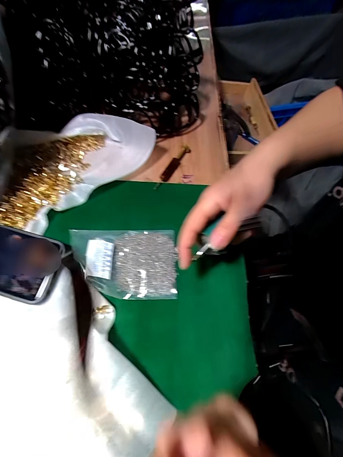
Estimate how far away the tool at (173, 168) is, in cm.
38.8
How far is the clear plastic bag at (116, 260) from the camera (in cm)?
30.5
